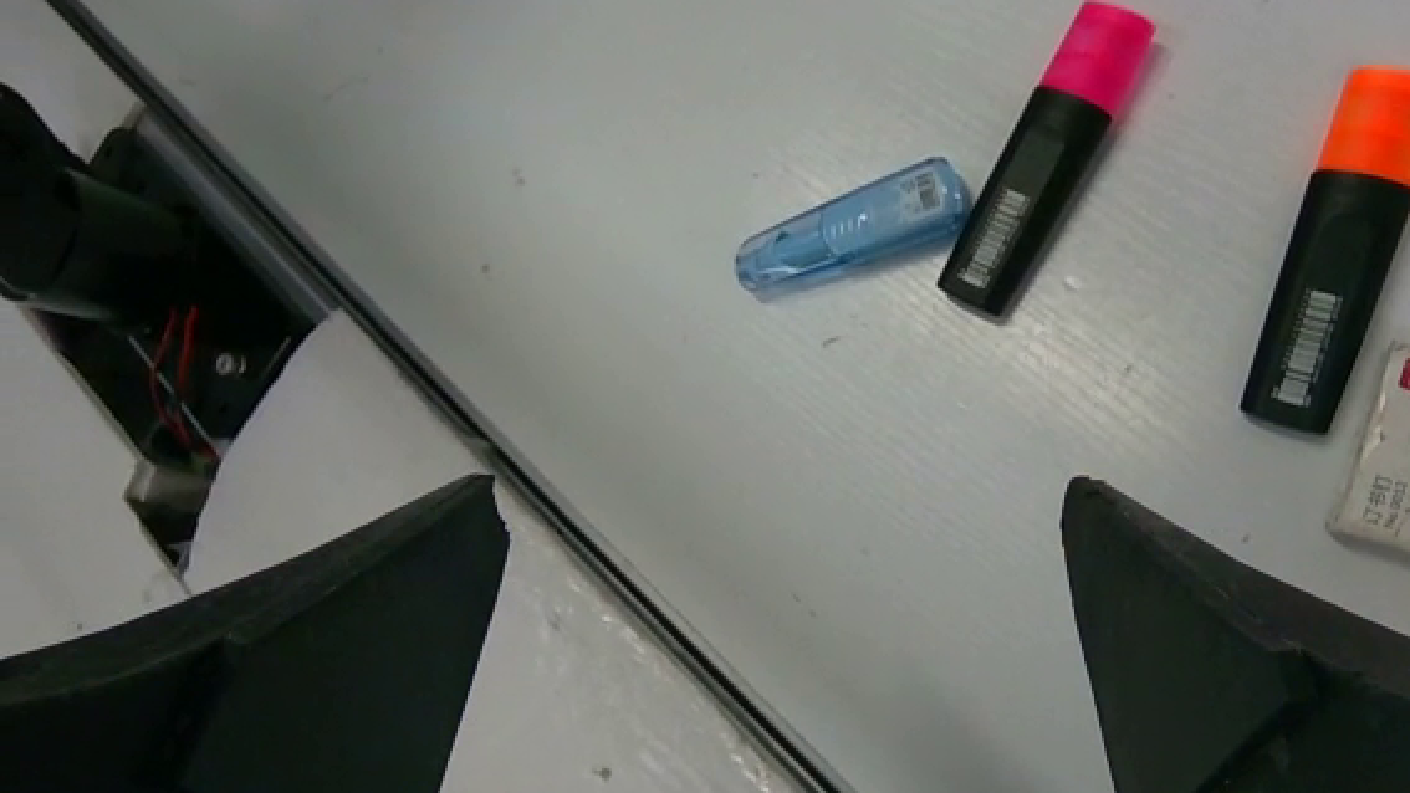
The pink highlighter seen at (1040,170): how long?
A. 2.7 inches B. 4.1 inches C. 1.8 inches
B
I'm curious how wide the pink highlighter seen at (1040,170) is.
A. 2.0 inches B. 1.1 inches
B
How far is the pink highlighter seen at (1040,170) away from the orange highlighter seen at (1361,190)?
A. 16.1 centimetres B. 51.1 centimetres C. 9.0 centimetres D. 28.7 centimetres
C
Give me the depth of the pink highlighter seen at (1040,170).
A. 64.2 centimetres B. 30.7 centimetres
B
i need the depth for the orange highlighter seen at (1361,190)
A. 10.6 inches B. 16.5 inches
A
